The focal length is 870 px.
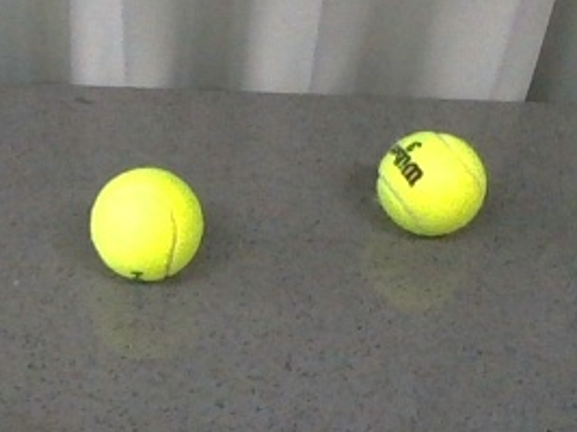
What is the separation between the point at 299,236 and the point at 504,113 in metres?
0.270

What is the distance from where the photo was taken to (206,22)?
0.707 metres

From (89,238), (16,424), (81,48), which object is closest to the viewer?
(16,424)

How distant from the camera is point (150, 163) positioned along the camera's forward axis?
63.1cm

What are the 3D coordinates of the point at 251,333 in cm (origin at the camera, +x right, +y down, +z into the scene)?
(-2.2, 6.6, 50.2)

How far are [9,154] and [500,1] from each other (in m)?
0.406

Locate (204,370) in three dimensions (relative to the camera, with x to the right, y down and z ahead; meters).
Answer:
(-0.047, 0.083, 0.473)

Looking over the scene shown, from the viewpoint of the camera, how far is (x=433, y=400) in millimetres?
480

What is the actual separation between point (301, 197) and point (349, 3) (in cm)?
18.4

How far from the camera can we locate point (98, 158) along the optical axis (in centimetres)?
62.7

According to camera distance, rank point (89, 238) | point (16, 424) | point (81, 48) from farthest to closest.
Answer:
point (81, 48)
point (89, 238)
point (16, 424)

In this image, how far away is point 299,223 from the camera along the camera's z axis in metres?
0.594

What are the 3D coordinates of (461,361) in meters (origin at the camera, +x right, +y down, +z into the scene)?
(0.094, 0.080, 0.508)

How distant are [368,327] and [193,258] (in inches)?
4.53

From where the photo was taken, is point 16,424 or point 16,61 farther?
point 16,61

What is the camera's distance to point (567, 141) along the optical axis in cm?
73.6

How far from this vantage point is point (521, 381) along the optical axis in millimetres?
503

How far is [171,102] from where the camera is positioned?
0.708 meters

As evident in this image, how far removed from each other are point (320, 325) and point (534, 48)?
1.186ft

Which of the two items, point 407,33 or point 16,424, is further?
point 407,33

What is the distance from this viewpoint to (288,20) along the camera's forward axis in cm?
69.9

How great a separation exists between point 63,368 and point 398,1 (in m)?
0.424
